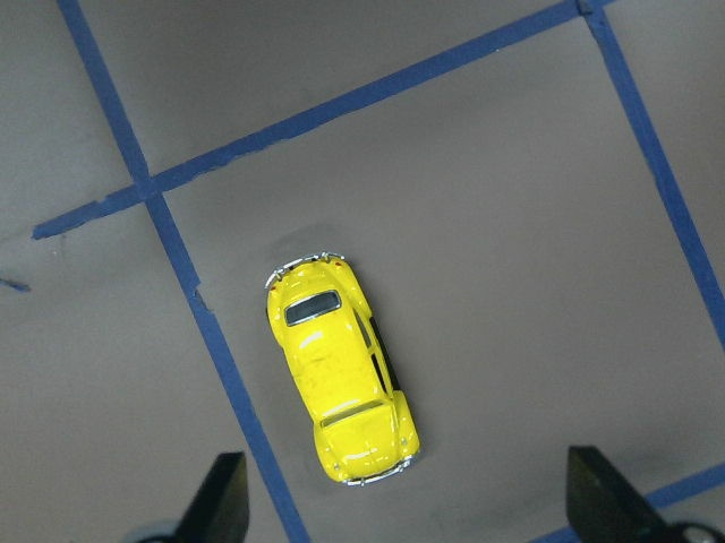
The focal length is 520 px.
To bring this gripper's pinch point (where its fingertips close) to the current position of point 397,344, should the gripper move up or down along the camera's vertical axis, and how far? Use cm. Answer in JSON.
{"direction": "up", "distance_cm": 2.1}

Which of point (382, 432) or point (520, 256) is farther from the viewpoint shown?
point (520, 256)

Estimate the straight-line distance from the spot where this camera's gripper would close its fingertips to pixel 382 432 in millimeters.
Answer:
82

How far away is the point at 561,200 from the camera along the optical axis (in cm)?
26.1

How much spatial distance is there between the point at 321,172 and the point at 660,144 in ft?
0.558

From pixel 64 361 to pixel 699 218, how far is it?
12.97 inches

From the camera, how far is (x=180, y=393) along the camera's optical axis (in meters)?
0.267

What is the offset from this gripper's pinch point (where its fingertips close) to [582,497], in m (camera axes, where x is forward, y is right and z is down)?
(-0.024, 0.044, -0.001)

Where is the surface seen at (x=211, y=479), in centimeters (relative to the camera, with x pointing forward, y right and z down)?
(12.8, -3.9, 5.2)

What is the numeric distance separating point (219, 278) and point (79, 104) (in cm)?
11.4

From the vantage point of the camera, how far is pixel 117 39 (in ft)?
0.870

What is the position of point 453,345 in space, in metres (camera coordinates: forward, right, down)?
(0.264, 0.043, 0.039)

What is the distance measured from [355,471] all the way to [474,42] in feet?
0.709

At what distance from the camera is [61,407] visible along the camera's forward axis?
268mm

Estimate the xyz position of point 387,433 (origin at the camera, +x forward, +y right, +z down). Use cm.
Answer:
(24.0, 0.9, 7.6)

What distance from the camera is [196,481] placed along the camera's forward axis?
0.878 feet

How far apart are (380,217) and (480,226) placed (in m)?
0.051

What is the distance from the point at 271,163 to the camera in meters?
0.264

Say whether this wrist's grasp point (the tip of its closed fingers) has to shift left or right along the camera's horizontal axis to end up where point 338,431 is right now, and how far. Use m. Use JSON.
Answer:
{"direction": "left", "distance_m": 0.025}

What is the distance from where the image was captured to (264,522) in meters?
0.268

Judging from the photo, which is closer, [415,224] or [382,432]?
[382,432]

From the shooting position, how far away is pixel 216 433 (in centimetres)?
26.7

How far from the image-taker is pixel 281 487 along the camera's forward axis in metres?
0.268

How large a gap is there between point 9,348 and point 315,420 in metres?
0.166
